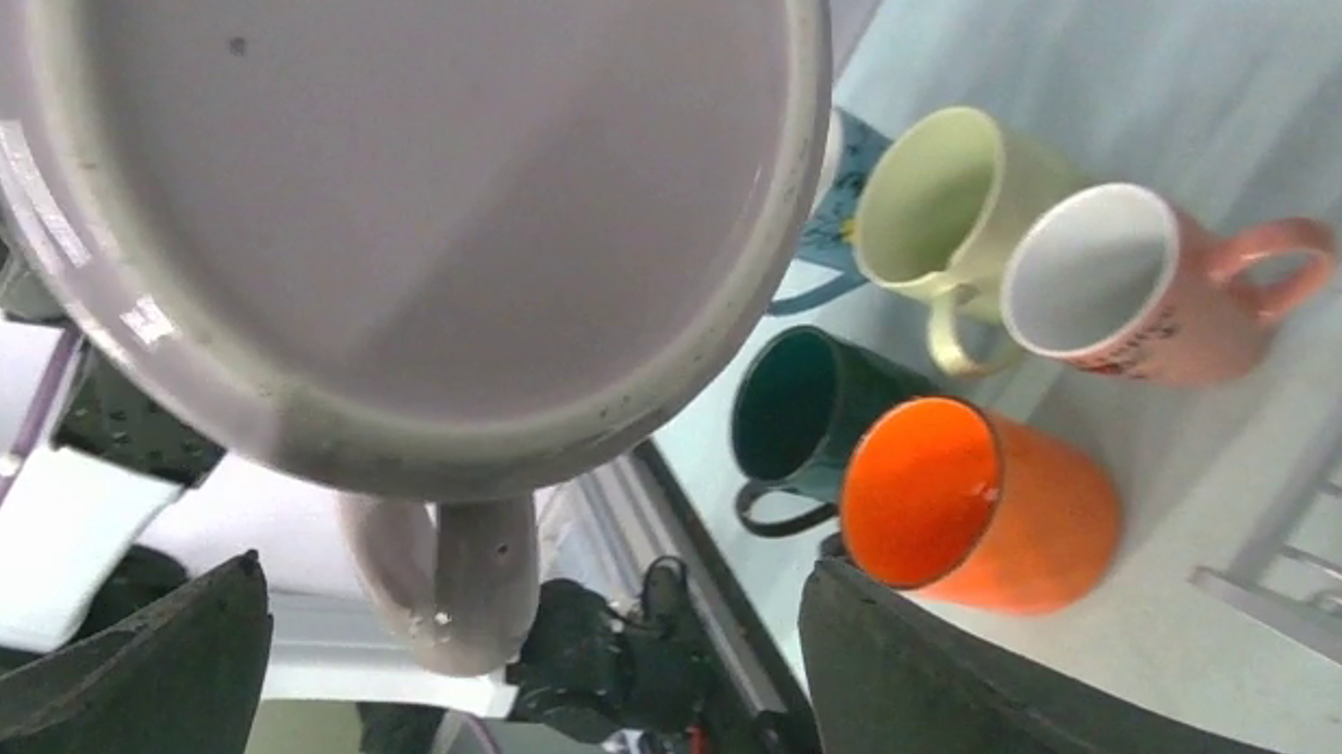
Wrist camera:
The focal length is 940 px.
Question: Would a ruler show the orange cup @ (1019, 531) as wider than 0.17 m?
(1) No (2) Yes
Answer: (1)

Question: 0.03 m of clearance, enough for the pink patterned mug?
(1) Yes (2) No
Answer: (2)

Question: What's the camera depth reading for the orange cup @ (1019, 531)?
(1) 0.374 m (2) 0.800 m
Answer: (1)

